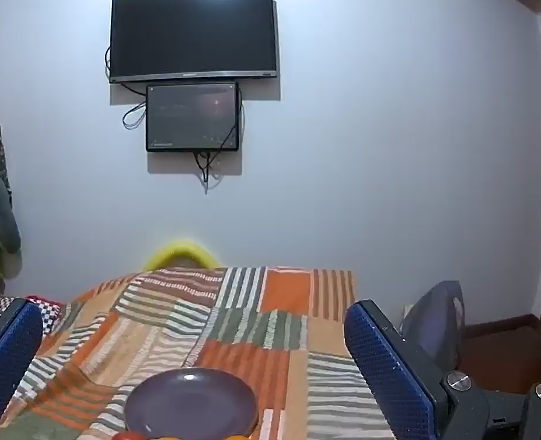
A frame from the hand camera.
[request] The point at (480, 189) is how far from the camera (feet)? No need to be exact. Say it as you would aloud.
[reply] Five feet.
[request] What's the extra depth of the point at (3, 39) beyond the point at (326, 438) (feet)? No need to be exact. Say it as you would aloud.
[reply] Three feet.
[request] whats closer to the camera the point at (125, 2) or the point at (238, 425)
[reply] The point at (238, 425).
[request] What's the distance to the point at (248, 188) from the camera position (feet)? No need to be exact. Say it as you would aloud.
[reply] Five feet.
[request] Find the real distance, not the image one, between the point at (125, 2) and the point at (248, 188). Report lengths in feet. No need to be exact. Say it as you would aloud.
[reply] Three feet.
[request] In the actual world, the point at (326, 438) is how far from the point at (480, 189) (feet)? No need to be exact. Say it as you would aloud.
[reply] Five feet.
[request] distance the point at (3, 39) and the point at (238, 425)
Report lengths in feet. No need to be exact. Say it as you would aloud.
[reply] Seven feet.
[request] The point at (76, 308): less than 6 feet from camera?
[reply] Yes.
